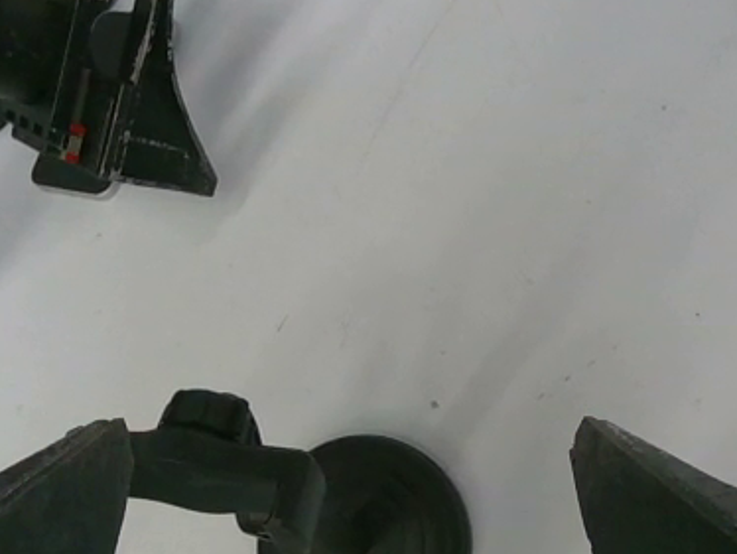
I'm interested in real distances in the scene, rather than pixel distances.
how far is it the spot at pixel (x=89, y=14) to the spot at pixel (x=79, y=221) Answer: About 0.17 m.
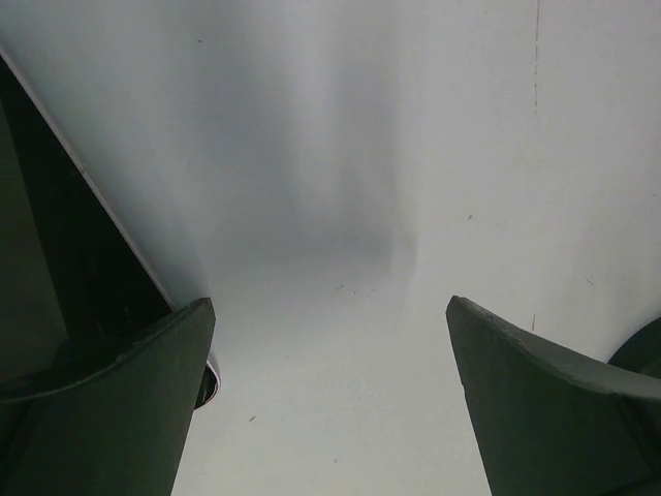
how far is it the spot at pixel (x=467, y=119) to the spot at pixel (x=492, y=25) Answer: About 0.03 m.
